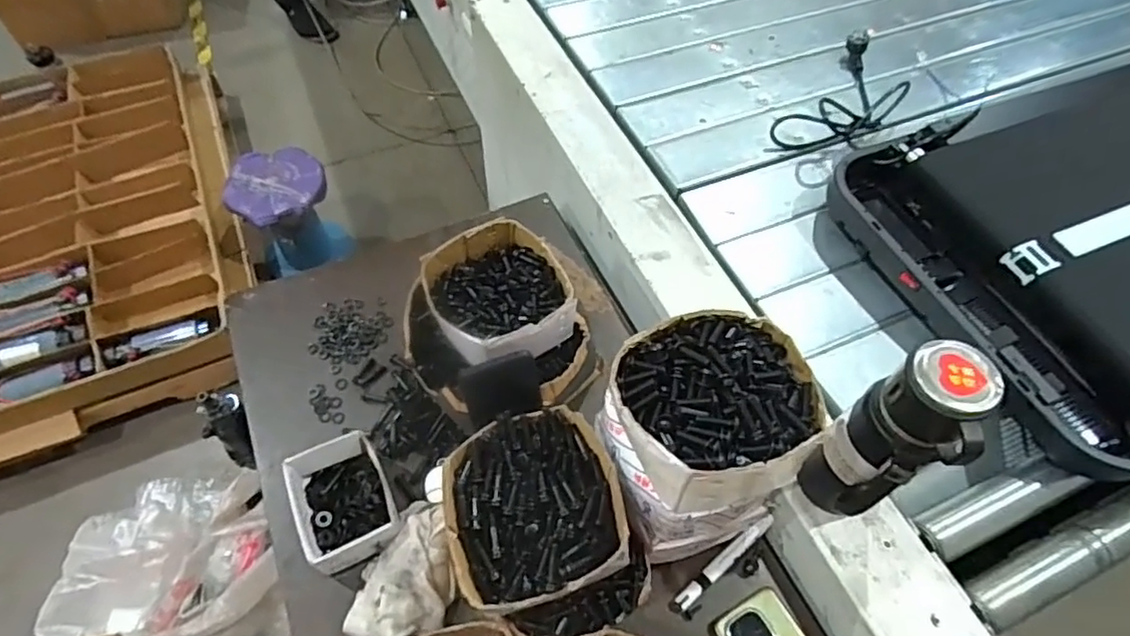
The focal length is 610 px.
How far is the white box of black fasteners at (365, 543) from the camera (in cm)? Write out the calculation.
Opposite edges: (317, 444), (363, 561)
Physical size across the line of sight: about 13.3 cm
Apparent size = sqrt((363 - 317)^2 + (561 - 444)^2) = 126 px
Depth = focal length * physical size / apparent size = 610 * 13.3 / 126 = 64.4 cm
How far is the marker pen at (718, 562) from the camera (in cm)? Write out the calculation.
Opposite edges: (768, 513), (678, 614)
Physical size across the line of sight: about 14.3 cm
Apparent size = sqrt((768 - 678)^2 + (614 - 513)^2) = 135 px
Depth = focal length * physical size / apparent size = 610 * 14.3 / 135 = 64.6 cm
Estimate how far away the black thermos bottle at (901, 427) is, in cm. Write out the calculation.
Opposite edges: (818, 507), (994, 362)
Physical size across the line of sight: about 19.6 cm
Apparent size = sqrt((994 - 818)^2 + (507 - 362)^2) = 228 px
Depth = focal length * physical size / apparent size = 610 * 19.6 / 228 = 52.4 cm
